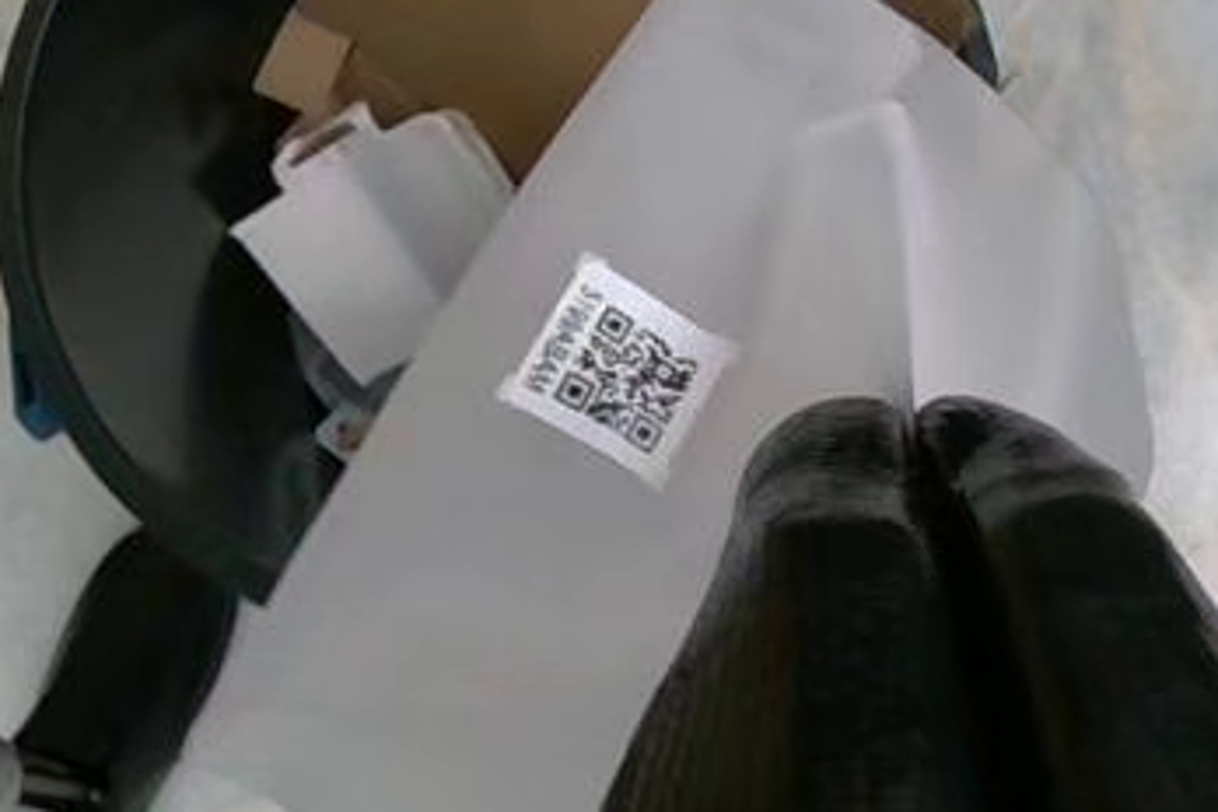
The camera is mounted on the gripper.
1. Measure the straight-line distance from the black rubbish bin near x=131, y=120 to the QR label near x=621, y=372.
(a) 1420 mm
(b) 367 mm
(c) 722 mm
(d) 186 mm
b
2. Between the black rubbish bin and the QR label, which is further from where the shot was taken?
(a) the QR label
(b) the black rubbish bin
b
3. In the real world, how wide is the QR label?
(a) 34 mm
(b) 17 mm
b
